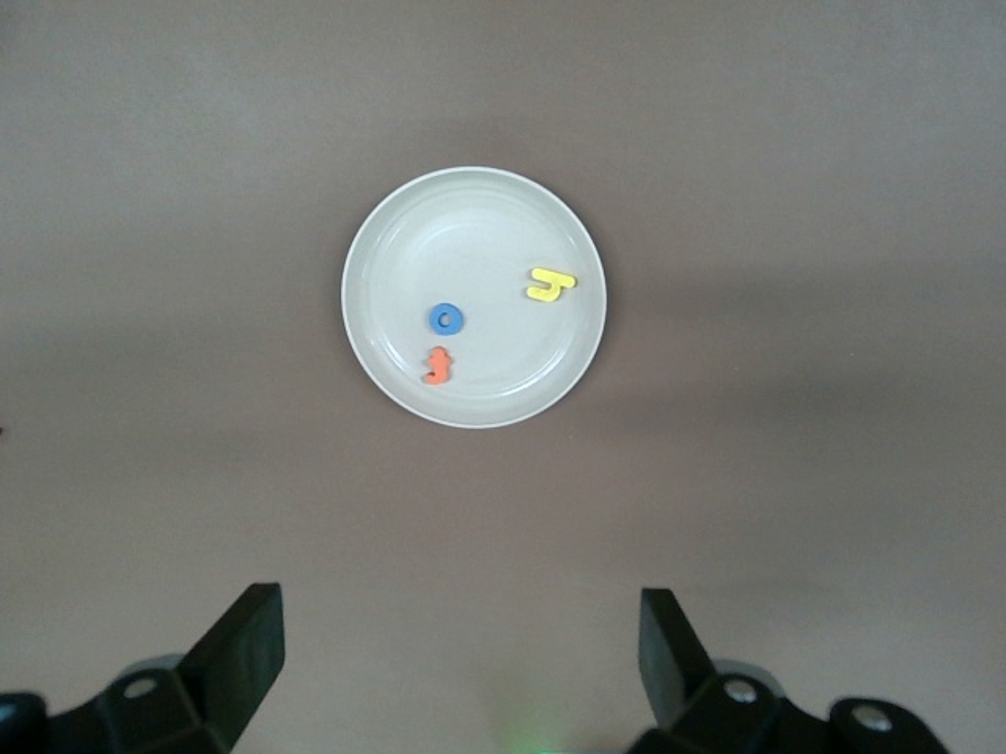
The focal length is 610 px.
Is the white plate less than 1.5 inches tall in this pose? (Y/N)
Y
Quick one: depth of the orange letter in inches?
19.0
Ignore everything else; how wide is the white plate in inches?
7.7
